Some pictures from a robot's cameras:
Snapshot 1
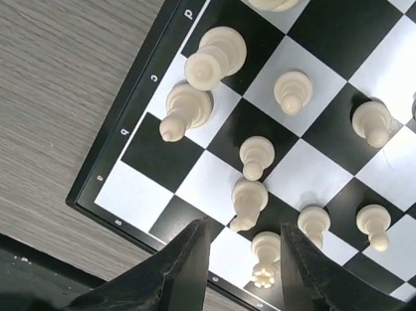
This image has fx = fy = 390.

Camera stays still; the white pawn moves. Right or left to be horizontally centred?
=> left
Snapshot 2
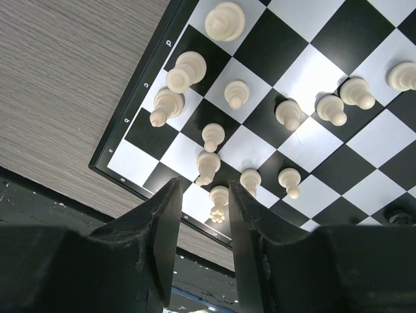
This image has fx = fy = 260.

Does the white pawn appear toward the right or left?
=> right
